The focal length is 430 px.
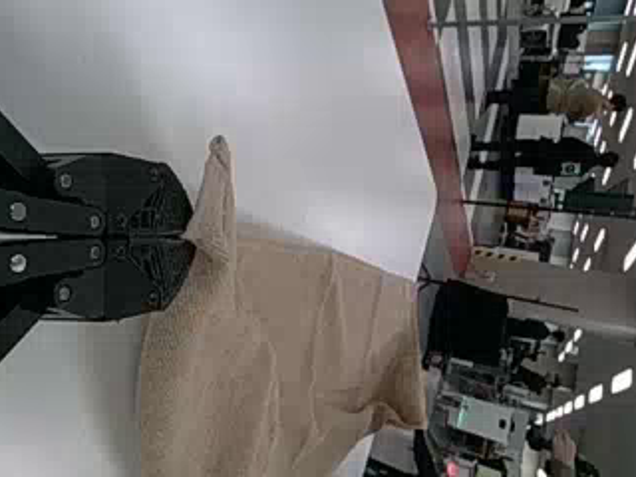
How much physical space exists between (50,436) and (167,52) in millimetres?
235

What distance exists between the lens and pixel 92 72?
23.5cm

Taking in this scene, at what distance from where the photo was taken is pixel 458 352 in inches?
193.61

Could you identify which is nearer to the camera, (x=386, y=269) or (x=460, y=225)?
(x=386, y=269)

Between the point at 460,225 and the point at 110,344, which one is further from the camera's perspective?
the point at 460,225

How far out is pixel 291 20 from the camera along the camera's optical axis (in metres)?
0.372

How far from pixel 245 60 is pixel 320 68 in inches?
4.59

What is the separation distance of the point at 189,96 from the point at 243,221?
113mm

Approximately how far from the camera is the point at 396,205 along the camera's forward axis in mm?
702

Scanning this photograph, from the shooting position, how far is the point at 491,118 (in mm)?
6843

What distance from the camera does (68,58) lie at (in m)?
0.222

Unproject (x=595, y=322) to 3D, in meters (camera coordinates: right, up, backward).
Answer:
(3.877, -1.182, -5.784)

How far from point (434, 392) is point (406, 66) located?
14.786 ft

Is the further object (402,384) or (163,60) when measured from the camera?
(402,384)

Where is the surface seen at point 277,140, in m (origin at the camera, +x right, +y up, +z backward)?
(-0.036, 0.088, -0.387)

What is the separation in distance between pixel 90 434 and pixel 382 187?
1.548 feet

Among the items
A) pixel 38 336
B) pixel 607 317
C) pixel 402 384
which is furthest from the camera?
pixel 607 317

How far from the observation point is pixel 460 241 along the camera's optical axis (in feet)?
19.789

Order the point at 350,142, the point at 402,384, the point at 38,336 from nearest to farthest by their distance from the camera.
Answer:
the point at 38,336 → the point at 350,142 → the point at 402,384

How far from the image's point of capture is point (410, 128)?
689 millimetres

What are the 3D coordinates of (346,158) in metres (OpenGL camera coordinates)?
(0.035, 0.096, -0.515)

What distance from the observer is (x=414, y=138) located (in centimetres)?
71.0

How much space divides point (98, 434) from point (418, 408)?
0.499 m
